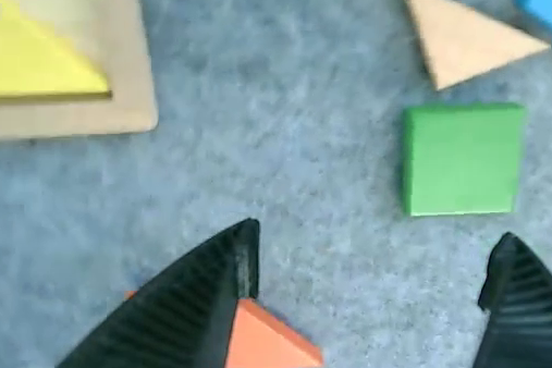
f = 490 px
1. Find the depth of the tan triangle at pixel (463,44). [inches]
5.5 in.
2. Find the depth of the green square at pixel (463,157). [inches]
5.9 in.
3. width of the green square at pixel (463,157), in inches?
The green square at pixel (463,157): about 1.4 in.
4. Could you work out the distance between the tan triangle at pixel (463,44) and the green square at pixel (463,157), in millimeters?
The distance is about 35 mm.
